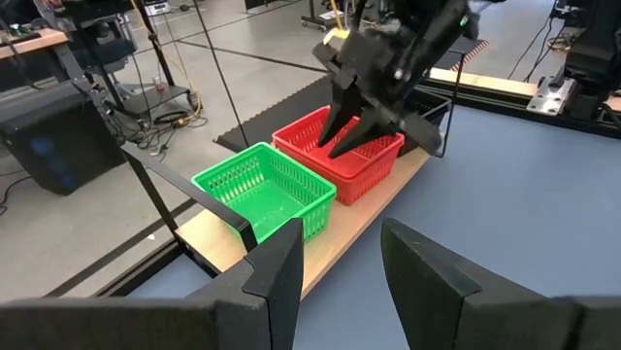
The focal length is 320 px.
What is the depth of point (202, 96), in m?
2.943
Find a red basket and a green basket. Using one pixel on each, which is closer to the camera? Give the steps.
Red basket: at (361, 168), depth ≈ 37.4 cm
Green basket: at (264, 185), depth ≈ 44.3 cm
Comparison: 37.4 < 44.3
Closer to the camera: red basket
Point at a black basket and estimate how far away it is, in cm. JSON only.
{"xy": [430, 105], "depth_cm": 49.0}
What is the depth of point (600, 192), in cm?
45.1
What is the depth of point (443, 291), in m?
0.063
